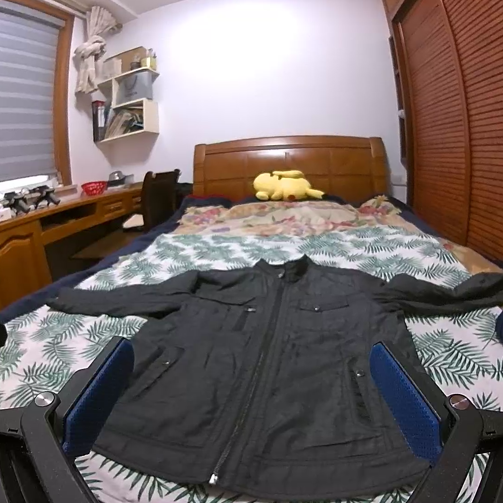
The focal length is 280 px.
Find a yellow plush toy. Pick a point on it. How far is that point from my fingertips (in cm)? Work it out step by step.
Where the fingertips would meet: pixel (255, 335), depth ≈ 12.9 cm
Yellow plush toy: pixel (288, 185), depth ≈ 182.2 cm
Ahead = object depth - fingertip depth = 182.2 - 12.9 = 169.3 cm
Right of the fingertips ≈ 23.7 cm
Down from the fingertips ≈ -50.8 cm
Total distance = √(ahead² + right² + down²) = √(169.3² + 23.7² + (-50.8)²) = 178.3 cm
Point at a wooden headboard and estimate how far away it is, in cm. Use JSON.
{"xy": [345, 167], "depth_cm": 190.5}
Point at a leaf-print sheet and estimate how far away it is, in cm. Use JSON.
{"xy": [50, 344], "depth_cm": 46.4}
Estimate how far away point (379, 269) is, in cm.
77.3
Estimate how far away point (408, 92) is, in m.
1.358
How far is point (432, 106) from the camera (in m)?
1.120
